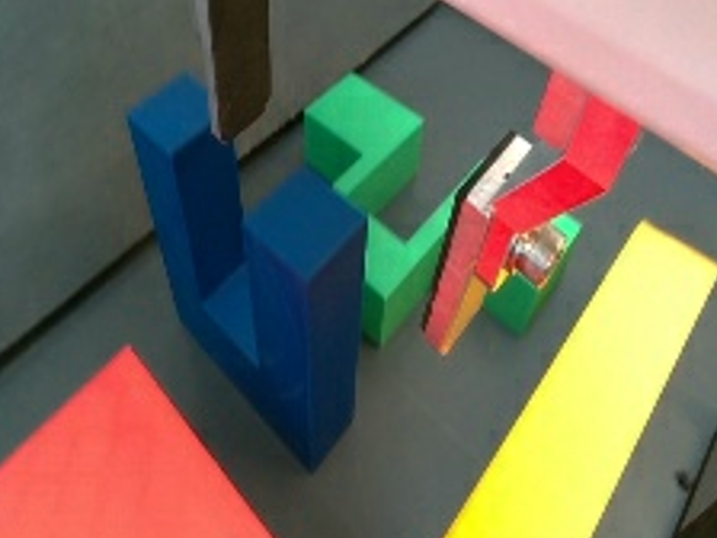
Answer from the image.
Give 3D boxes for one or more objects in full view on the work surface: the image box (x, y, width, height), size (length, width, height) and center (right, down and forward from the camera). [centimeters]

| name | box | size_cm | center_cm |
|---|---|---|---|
| blue U-shaped block | [128, 77, 237, 391] | [9.8, 3.3, 10.0] | [-4.6, 1.1, 21.2] |

